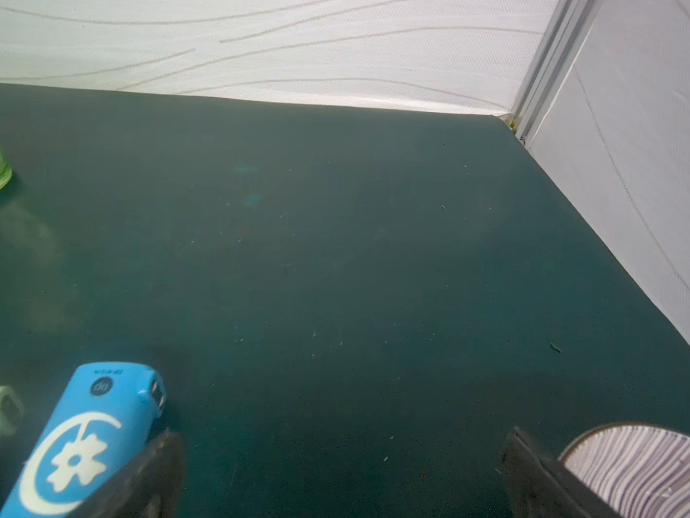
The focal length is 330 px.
The striped bowl at x=679, y=490 lies at roughly 12.5 cm from the camera.
The depth of the spot at x=568, y=339 is 22.9 cm.
Relative to the camera, the spot at x=76, y=135 is deeper than the spot at x=353, y=311 by 8.9 cm.
The distance between the lens and the spot at x=57, y=203 is 24.7 cm.
In camera coordinates, the spot at x=200, y=264 has a depth of 22.8 cm.
From the lens, the spot at x=44, y=422 is about 15.0 cm away.
The depth of the spot at x=126, y=265 is 21.8 cm.
